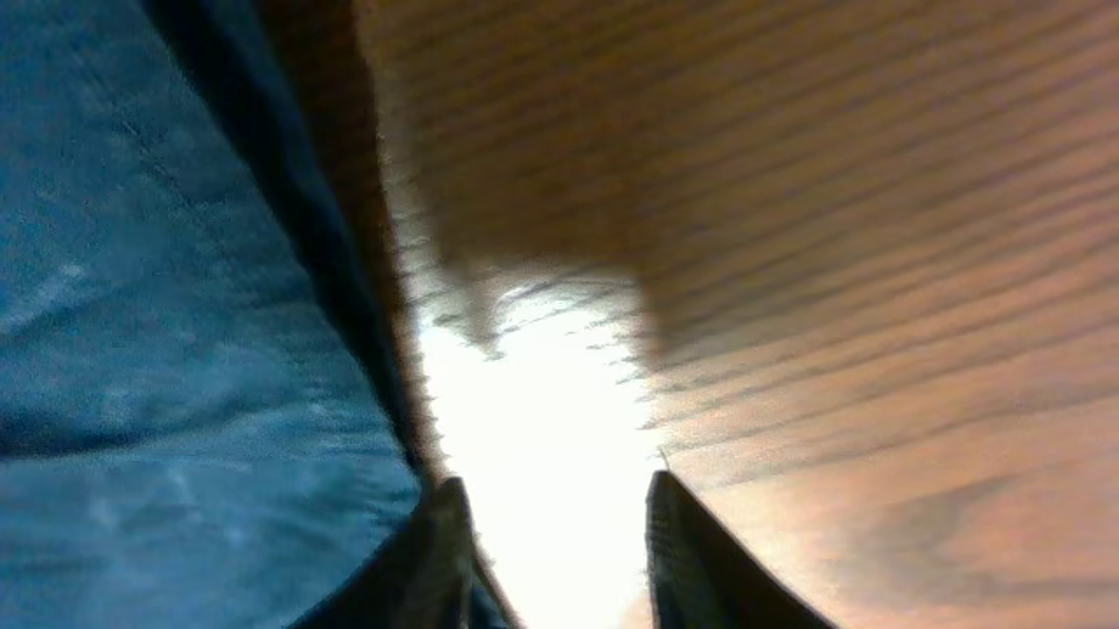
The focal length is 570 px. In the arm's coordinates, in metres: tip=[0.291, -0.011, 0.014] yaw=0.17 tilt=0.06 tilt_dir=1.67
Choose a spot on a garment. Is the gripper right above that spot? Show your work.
Garment: at (212, 486)
Going straight down, the gripper lands at: (553, 425)
Gap right in the picture ≈ -0.078 m
Gap up in the picture ≈ -0.017 m
Picture right, in the arm's axes = (cos(yaw), sin(yaw)) = (cos(0.17), sin(0.17)) = (0.986, 0.169)
Picture up, in the arm's axes = (-sin(yaw), cos(yaw)) = (-0.169, 0.986)
Move = gap right * picture right + gap up * picture up = -0.078 * (0.986, 0.169) + (-0.017) * (-0.169, 0.986) = (-0.074, -0.030) m
Goal = tip + move = (0.291, -0.011) + (-0.074, -0.030) = (0.217, -0.041) m
Distance to move = sqrt((-0.074)^2 + (-0.030)^2) = 0.080 m
Lined up (within 0.02 m)? 0.080 >= 0.02, so no
